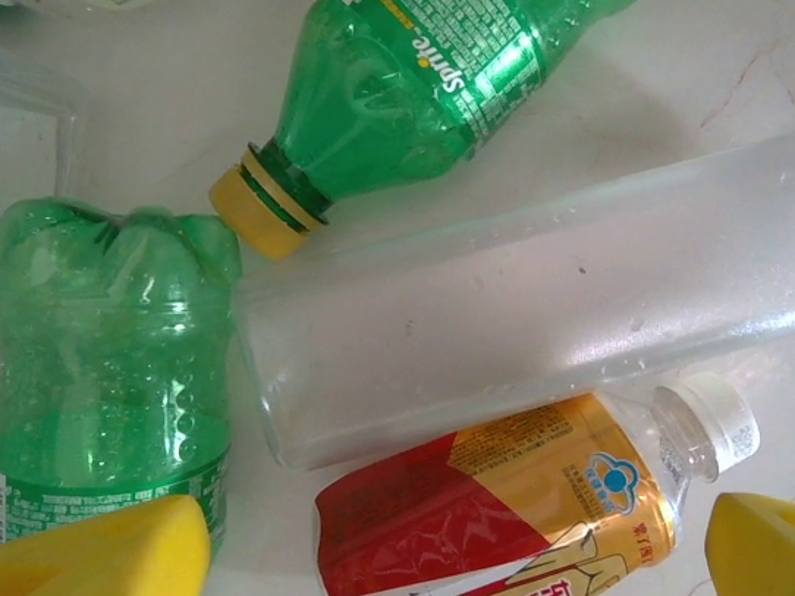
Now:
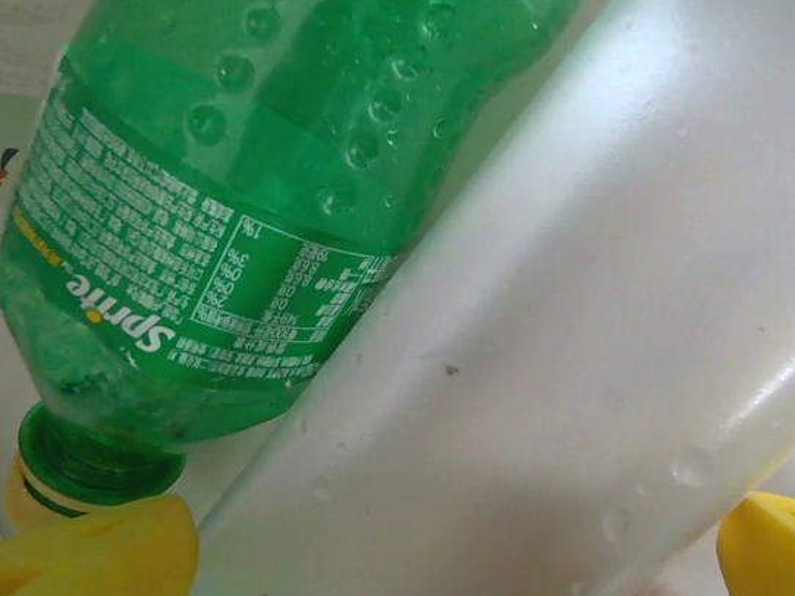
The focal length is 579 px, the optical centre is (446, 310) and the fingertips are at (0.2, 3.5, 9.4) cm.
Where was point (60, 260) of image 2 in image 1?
[413, 26]
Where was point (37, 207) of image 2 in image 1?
out of view
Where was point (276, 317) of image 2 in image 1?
[501, 96]
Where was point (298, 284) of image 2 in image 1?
[519, 80]
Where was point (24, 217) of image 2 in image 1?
out of view
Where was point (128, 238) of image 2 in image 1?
[464, 24]
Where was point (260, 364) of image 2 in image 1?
[479, 123]
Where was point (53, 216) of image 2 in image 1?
[416, 1]
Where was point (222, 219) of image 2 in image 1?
[513, 30]
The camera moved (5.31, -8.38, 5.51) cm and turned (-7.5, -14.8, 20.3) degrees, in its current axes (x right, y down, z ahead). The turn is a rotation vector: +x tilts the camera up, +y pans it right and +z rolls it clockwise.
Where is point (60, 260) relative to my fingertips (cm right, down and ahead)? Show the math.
In image 1: (413, 26)
Lens distortion: small
Without the rotation = (413, 26) rotated by (7.5, 14.8, -20.3) degrees = (445, -67)
Disparity in x = 445 - 60 = 385 px
Pixels from centre = 445 - 446 = -1 px
Depth = (focal length · move right - pixels from centre · move ahead) / disparity = (579 · 5.31 - (-1) · 5.51) / 385 = (3074.49 - (-5.51)) / 385 = 3080 / 385 = 8.0 cm
Right of the camera = (x - centre x) · depth / focal length = (60 - 446) · 8.0 / 579 = -5.3 cm
Down from the camera = (y - centre y) · depth / focal length = (260 - 310) · 8.0 / 579 = -0.7 cm
From the fingertips = (right, down, depth) - fingertips = (-5.3, -0.7, 8.0) - (0.2, 3.5, 9.4) = (-5.5, -4.2, -1.4) cm
Between the fingers? no
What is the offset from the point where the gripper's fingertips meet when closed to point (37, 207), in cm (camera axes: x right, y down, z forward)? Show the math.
In image 1: out of view, so can't triangulate
Depth by eye ≈ 7.8 cm
Right of the camera = (x - centre x) · depth / focal length = (37 - 446) · 7.8 / 579 = -5.5 cm
Down from the camera = (y - centre y) · depth / focal length = (207 - 310) · 7.8 / 579 = -1.4 cm
From the fingertips = (right, down, depth) - fingertips = (-5.5, -1.4, 7.8) - (0.2, 3.5, 9.4) = (-5.7, -4.9, -1.6) cm
Between the fingers? no
